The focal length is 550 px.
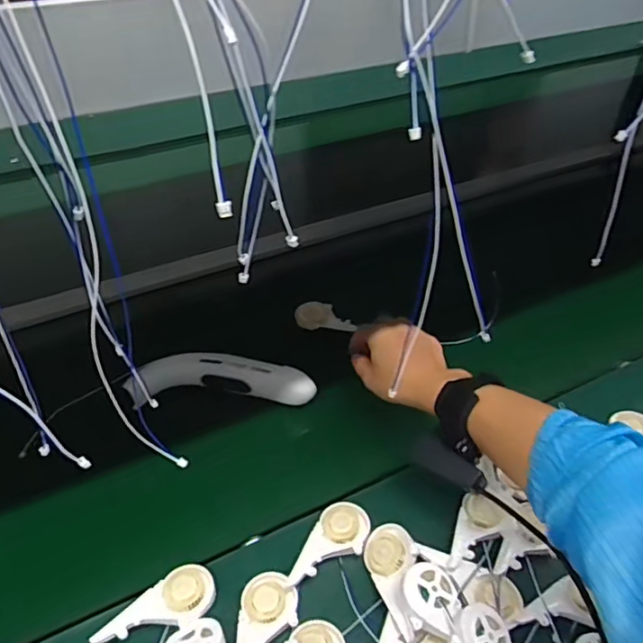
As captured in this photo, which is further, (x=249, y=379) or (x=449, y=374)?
(x=249, y=379)

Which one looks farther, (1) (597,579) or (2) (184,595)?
(2) (184,595)

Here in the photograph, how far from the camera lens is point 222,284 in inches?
28.04

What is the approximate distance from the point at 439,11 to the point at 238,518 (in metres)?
0.558

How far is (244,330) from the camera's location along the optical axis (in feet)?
2.401

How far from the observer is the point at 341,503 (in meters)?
0.504

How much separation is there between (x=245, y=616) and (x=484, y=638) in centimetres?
18.3

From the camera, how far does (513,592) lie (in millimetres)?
452

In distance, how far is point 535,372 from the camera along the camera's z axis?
2.944ft

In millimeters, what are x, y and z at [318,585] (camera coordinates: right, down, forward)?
(-3, 221, 458)

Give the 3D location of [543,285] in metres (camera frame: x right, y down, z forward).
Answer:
(0.338, -0.054, 0.831)

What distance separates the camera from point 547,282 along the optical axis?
0.822 metres

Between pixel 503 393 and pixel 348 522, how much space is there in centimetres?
18.1

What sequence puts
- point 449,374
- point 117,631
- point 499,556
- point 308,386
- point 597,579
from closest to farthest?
1. point 597,579
2. point 117,631
3. point 499,556
4. point 449,374
5. point 308,386

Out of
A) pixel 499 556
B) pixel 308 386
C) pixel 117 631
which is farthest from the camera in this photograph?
pixel 308 386

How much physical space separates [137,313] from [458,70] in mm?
477

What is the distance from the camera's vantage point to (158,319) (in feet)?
2.328

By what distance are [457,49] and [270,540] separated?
0.429 metres

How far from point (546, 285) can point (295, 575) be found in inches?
22.93

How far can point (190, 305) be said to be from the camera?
71.4 centimetres

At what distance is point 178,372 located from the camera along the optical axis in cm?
61.7

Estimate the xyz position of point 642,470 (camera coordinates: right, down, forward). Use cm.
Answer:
(20.6, 9.6, 35.1)

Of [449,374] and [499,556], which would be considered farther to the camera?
[449,374]
